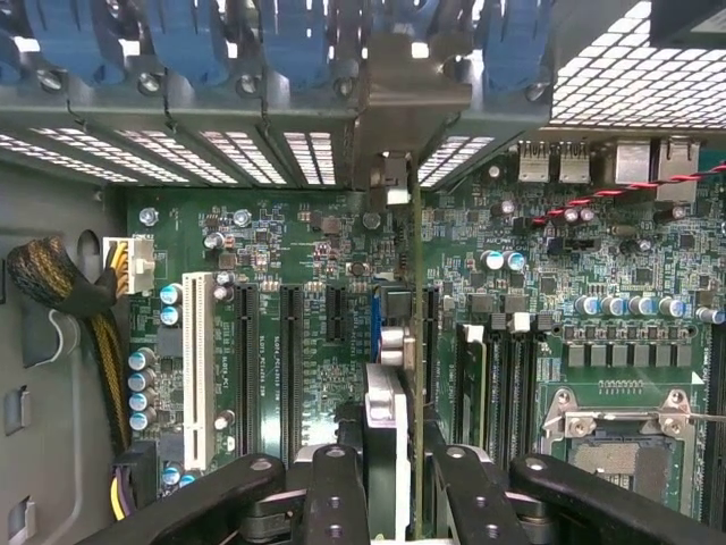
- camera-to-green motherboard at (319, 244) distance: 20.4 cm.
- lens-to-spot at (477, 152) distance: 12.8 cm.
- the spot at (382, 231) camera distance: 20.6 cm.
